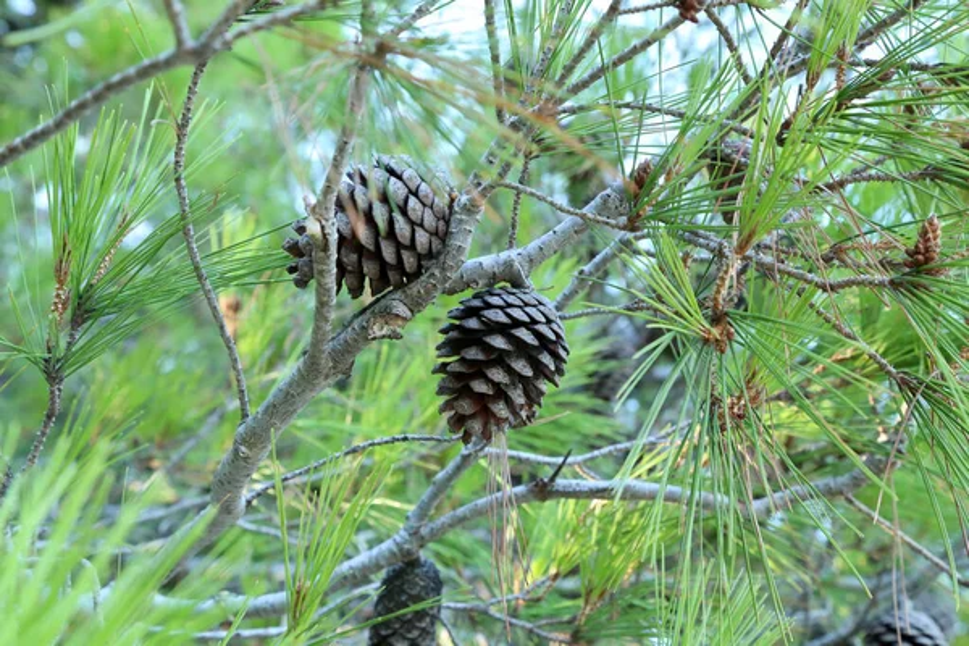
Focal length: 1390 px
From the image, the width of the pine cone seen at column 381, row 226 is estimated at 5.5 centimeters.
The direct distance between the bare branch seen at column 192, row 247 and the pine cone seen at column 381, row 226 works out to 8.9 centimeters.
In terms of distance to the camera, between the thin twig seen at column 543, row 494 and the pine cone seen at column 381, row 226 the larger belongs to the thin twig.
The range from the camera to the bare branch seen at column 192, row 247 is 62.8 centimeters.
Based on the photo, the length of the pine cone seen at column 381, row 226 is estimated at 8.1 centimeters.
